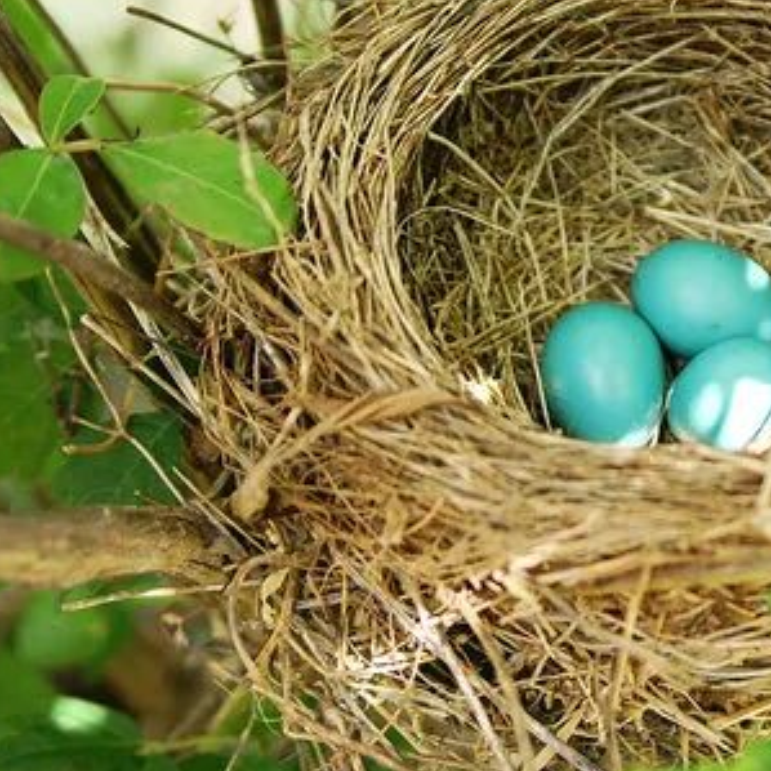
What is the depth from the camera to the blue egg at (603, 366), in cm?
48.6
